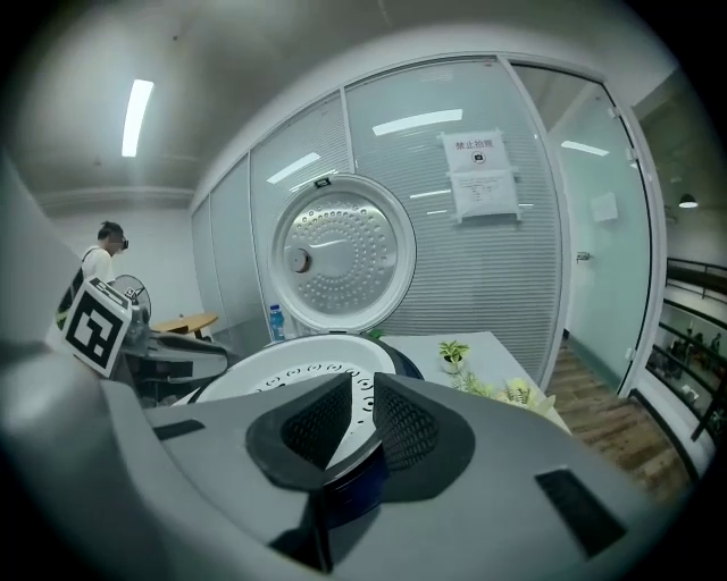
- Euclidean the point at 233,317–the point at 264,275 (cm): 101.8
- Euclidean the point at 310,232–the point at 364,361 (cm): 23.0
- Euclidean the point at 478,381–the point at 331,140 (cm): 143.5
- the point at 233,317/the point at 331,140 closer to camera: point at 331,140
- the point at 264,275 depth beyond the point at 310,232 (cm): 117.1
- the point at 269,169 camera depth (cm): 121.8
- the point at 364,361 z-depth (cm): 19.9
